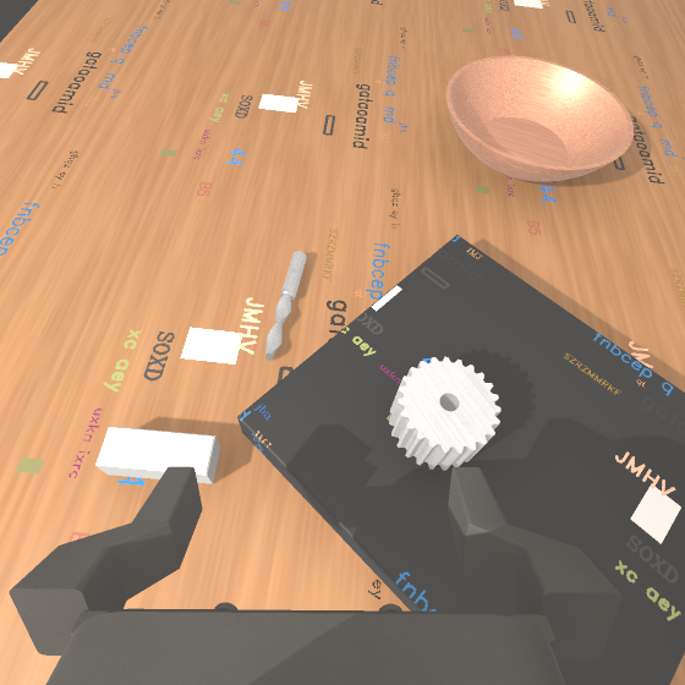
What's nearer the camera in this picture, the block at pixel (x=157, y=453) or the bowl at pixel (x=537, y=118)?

The block.

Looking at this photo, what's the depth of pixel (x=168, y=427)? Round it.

Around 0.21 metres.

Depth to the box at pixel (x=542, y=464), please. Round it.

Around 0.20 metres.

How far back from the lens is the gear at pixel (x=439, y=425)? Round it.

Around 0.18 metres.

